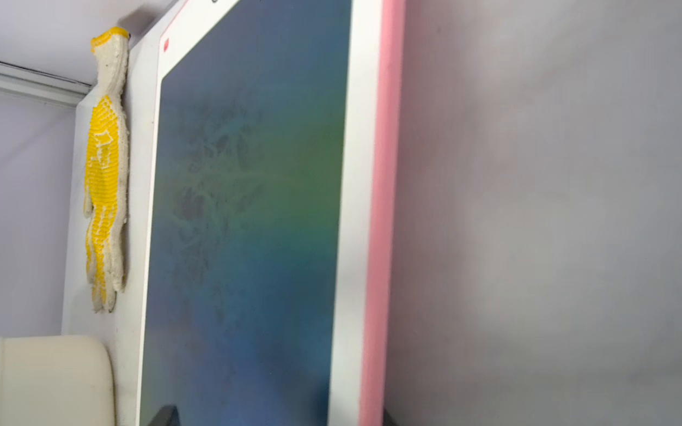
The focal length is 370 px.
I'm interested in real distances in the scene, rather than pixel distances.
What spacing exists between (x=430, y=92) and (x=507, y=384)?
0.203 ft

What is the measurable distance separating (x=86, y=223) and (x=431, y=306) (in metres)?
0.434

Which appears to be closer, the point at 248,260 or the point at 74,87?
the point at 248,260

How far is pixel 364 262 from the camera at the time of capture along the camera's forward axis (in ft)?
0.309

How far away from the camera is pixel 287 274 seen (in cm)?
11.4

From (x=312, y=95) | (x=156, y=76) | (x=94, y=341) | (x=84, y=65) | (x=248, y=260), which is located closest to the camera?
(x=312, y=95)

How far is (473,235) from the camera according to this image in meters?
0.088

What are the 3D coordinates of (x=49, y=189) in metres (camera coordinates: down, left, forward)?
(-0.034, 0.453, 0.493)

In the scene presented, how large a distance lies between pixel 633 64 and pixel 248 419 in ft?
0.432

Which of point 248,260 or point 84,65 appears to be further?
point 84,65

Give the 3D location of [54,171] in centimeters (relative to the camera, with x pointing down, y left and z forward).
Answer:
(-6.1, 44.8, 49.8)

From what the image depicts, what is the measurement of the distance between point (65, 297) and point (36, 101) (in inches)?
11.18

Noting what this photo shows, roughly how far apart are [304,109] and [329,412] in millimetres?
78

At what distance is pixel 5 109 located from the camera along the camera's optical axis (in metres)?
0.452

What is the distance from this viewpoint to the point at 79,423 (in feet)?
0.765

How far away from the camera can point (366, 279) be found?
0.093m

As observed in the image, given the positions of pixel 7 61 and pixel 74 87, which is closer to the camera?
pixel 7 61

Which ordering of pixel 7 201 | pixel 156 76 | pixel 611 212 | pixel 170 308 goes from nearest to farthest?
pixel 611 212 < pixel 170 308 < pixel 156 76 < pixel 7 201

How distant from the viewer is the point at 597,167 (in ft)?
0.246

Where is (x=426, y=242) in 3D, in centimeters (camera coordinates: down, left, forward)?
(0.7, -2.0, 9.5)

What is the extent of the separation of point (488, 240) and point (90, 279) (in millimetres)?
386

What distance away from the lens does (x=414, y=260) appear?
97 mm

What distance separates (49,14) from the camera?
0.302 meters
